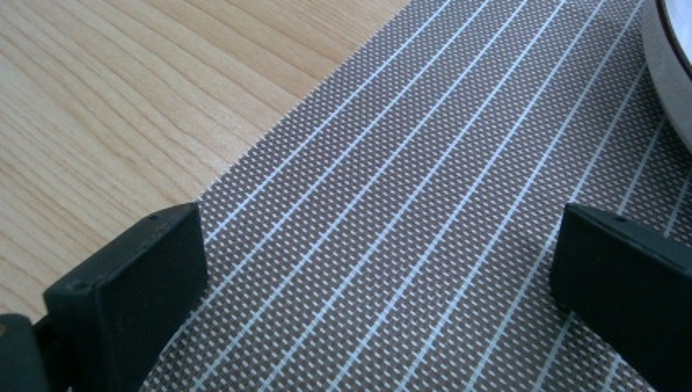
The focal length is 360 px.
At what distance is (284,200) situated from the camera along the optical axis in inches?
4.19

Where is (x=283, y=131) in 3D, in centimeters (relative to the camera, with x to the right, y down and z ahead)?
(-2.1, -2.1, 11.8)

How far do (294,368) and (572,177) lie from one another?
0.098m

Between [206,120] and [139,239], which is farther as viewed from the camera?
[206,120]

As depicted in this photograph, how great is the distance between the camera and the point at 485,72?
0.129 meters

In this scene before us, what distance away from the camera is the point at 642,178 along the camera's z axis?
109 mm

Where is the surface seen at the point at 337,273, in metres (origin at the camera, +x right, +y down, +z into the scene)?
(-0.002, 0.021, 0.096)

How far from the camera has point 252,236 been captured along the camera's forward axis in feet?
0.332

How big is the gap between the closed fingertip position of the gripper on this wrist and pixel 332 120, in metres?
0.035

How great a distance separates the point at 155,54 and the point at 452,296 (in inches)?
5.36

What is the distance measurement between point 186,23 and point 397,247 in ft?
0.407

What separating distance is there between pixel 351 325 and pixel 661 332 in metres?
0.061

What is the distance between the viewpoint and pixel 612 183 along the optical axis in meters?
0.108

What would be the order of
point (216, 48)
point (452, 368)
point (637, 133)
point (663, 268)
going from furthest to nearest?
1. point (216, 48)
2. point (637, 133)
3. point (452, 368)
4. point (663, 268)

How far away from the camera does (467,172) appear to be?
110mm

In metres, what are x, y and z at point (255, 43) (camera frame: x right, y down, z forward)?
(-0.035, -0.059, 0.138)

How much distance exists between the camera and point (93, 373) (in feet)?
0.180

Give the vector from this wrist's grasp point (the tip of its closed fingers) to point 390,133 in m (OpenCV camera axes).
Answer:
(0.006, -0.027, 0.005)

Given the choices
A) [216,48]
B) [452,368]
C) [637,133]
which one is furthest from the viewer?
[216,48]

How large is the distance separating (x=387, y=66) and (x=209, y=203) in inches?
3.13

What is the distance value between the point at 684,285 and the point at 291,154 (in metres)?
0.095

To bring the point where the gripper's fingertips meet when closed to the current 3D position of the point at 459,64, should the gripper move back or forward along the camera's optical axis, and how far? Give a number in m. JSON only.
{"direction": "forward", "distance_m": 0.019}

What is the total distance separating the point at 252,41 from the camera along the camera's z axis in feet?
0.454

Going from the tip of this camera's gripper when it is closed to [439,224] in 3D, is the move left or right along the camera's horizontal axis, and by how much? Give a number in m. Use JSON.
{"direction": "right", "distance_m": 0.018}

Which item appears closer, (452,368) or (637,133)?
(452,368)

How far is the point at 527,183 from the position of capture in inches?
4.26
